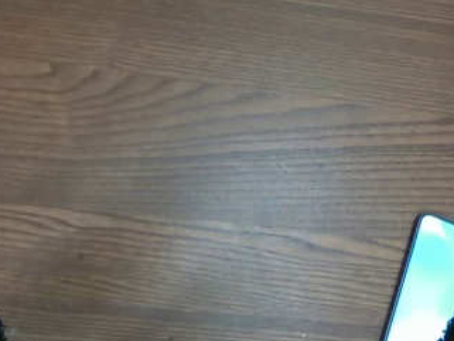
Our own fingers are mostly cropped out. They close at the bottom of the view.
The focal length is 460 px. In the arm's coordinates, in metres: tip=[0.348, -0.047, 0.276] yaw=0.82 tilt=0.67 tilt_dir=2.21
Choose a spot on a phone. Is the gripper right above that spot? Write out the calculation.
Phone: at (449, 265)
Going straight down, the gripper lands at: (181, 286)
Gap right in the image ≈ 0.230 m
Gap up in the image ≈ 0.018 m
Image right, in the arm's axes = (cos(yaw), sin(yaw)) = (cos(0.82), sin(0.82)) = (0.682, 0.731)
Image up, in the arm's axes = (-sin(yaw), cos(yaw)) = (-0.731, 0.682)
Move = gap right × image right + gap up × image up = 0.230 × (0.682, 0.731) + 0.018 × (-0.731, 0.682) = (0.144, 0.180) m
New position = tip + move = (0.348, -0.047) + (0.144, 0.180) = (0.492, 0.133) m
Distance to move = √(0.144² + 0.180²) = 0.231 m
Lined up (within 0.02 m)? 0.231 ≥ 0.02, so no
